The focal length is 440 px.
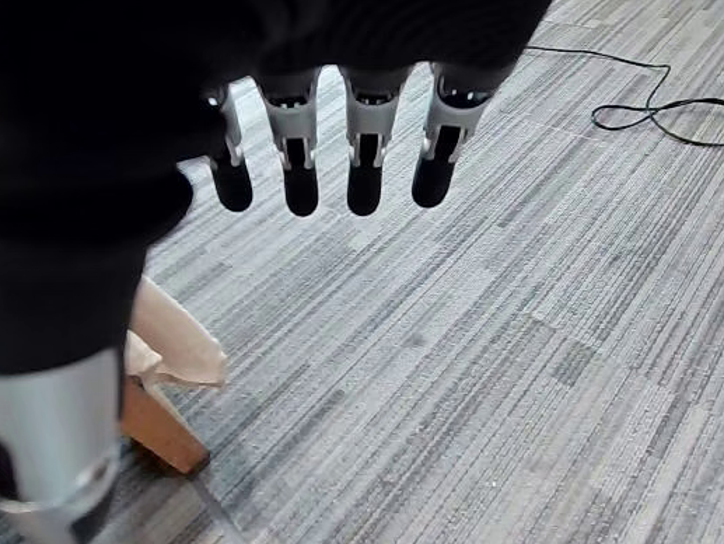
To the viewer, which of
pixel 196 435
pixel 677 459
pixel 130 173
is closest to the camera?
pixel 130 173

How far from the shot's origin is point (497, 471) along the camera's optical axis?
0.578m

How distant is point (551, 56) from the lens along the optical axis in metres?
1.341

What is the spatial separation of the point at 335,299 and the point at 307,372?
157 mm

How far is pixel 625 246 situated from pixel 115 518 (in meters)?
0.951

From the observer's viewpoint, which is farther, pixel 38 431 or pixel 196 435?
pixel 196 435

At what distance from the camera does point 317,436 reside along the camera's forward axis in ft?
2.096

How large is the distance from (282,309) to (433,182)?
0.679 metres

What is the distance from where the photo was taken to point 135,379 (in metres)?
0.435

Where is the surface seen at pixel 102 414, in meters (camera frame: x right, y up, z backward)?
(-0.080, -0.044, -0.132)

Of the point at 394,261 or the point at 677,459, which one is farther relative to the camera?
the point at 394,261

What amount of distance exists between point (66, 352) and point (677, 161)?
1172 millimetres

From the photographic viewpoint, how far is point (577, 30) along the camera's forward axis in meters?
1.449

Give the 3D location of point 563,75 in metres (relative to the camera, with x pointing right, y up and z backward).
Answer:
(0.555, 0.539, -1.261)

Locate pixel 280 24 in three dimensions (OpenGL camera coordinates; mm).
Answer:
(-13, 39, -73)

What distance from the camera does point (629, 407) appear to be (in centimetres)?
61.9

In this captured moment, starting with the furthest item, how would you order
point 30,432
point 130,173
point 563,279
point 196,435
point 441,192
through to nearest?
point 563,279, point 196,435, point 441,192, point 30,432, point 130,173

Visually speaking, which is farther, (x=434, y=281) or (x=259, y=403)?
(x=434, y=281)

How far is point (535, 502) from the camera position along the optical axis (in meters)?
0.547

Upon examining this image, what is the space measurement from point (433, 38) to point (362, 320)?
2.295 ft

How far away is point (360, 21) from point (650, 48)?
160.4 centimetres

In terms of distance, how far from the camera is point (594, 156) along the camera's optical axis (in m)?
1.012

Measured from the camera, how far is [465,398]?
0.654 metres
